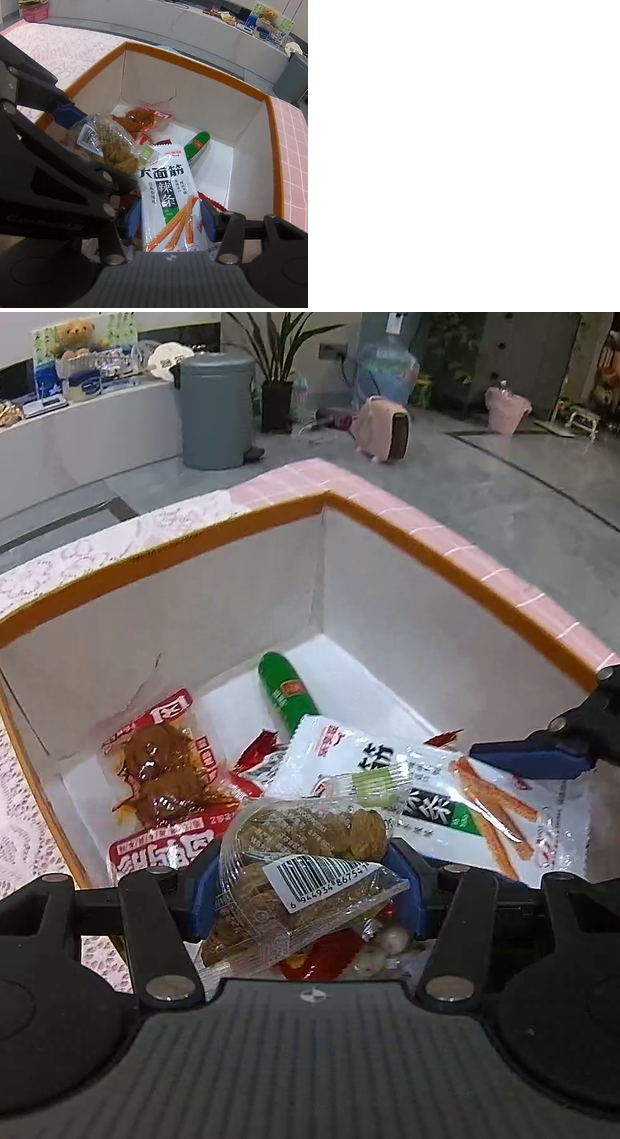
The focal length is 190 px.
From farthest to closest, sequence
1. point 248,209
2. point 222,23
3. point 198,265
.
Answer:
point 222,23
point 248,209
point 198,265

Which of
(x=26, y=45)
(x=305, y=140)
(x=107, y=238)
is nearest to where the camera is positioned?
(x=107, y=238)

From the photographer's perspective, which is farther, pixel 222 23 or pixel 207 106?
pixel 222 23

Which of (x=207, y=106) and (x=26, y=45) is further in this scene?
(x=26, y=45)

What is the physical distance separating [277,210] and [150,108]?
0.800 feet

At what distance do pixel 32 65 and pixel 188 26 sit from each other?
1.61 metres

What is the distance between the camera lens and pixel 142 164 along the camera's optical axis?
15.6cm

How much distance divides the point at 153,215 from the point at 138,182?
0.096 ft

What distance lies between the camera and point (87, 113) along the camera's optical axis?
0.22m

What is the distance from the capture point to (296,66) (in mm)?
1048

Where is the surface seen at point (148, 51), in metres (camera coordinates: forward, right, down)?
(0.236, -0.009, -0.137)

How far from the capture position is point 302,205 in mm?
266

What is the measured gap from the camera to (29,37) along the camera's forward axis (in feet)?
1.46

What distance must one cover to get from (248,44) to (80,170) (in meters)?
1.66

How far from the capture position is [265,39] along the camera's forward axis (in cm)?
120.2

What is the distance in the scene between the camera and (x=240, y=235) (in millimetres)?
71

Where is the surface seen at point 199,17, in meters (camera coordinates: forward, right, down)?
(1.248, 0.329, -1.090)

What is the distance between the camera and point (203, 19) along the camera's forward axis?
4.099ft

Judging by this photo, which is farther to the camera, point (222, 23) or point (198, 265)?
point (222, 23)

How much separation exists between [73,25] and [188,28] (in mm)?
1045

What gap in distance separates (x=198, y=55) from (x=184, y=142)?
1.38 meters

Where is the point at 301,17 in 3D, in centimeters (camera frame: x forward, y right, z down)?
(100.3, 124.0, -121.3)

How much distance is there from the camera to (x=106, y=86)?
0.795ft
